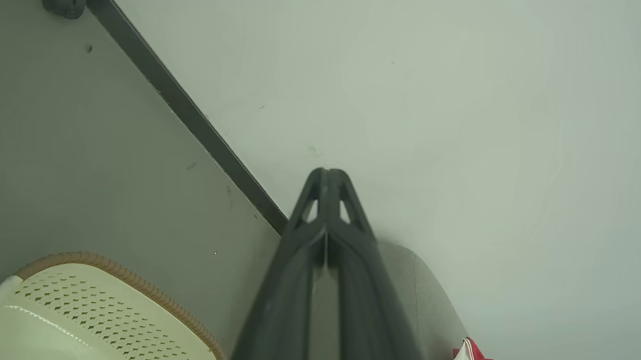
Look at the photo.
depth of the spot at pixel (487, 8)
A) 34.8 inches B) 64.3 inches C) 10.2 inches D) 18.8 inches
D
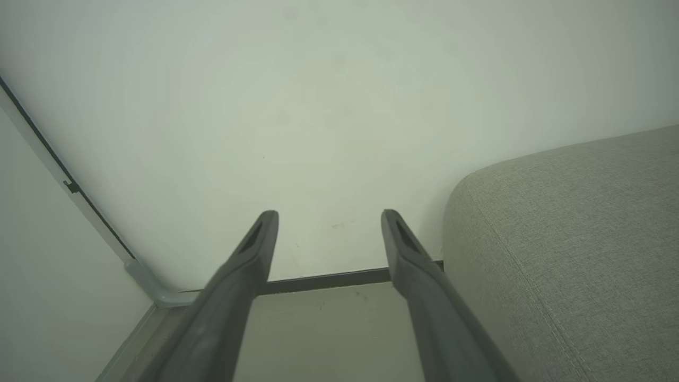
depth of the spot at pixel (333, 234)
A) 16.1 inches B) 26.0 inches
B
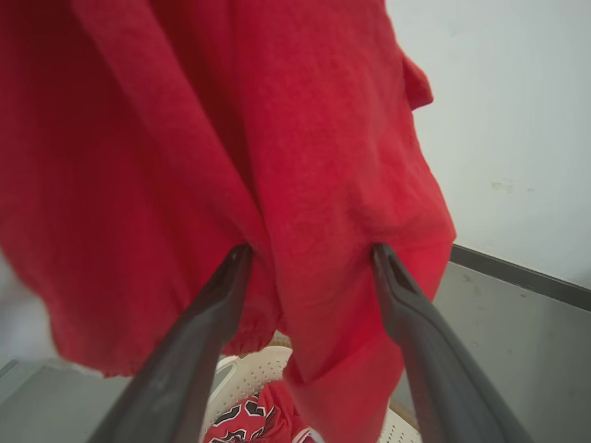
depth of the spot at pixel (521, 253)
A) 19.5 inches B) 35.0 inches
A
